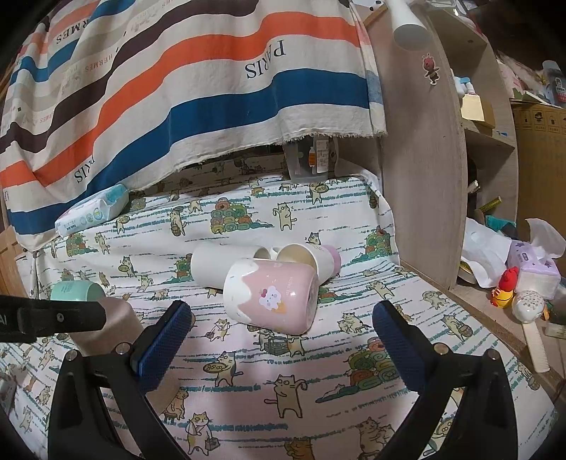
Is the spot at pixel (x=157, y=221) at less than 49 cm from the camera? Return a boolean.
true
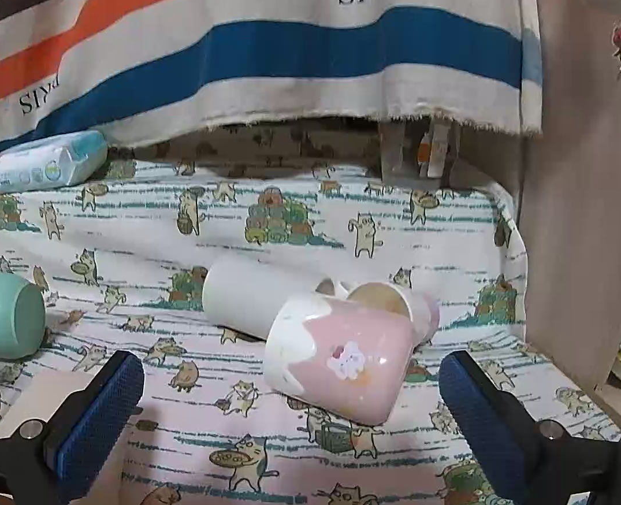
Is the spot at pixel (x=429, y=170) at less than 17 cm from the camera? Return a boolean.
false
